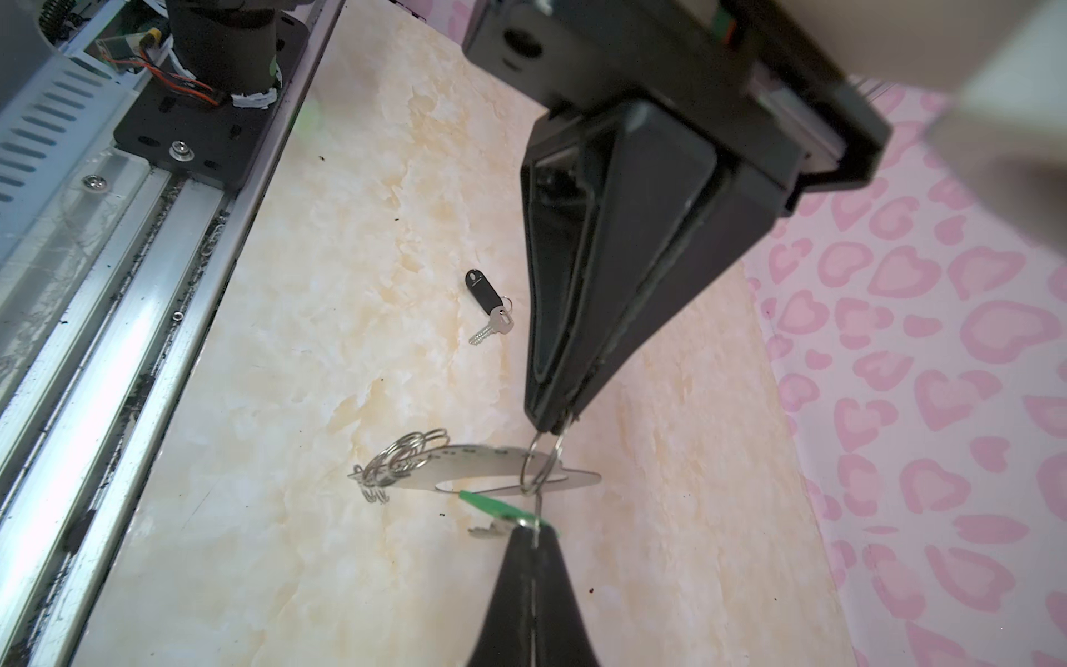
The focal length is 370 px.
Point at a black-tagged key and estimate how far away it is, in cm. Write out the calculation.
Pixel: (479, 285)
Opposite edges: (468, 271), (495, 308)
Apparent size = √((495 - 468)² + (308 - 271)²) = 46 px
Physical size ≈ 4.2 cm
Depth = focal length × physical size / apparent size = 370 × 4.2 / 46 = 33.8 cm
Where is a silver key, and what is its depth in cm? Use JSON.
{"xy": [502, 323], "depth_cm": 36.2}
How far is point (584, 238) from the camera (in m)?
0.086
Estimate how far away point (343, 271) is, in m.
0.301
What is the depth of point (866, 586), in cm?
48.5
